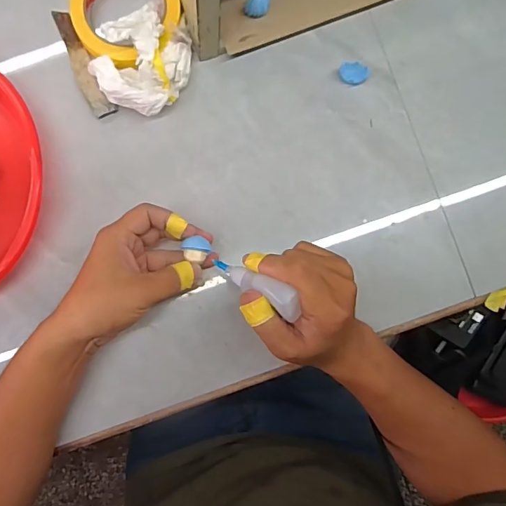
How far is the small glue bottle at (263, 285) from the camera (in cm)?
33.9
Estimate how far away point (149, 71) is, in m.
0.385
